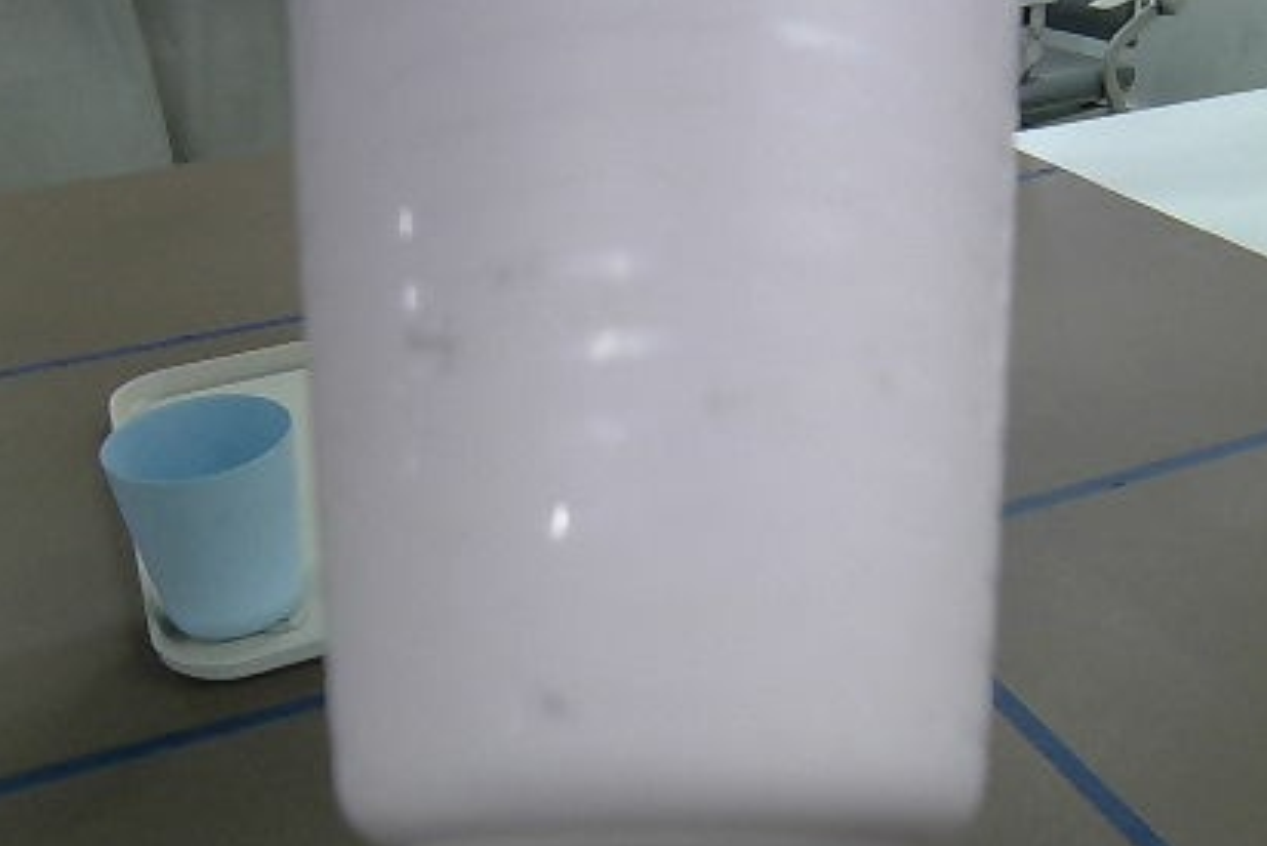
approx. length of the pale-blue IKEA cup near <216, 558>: 108 millimeters.
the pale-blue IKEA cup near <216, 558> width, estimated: 68 millimeters.
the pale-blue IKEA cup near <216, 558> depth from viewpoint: 581 millimeters.
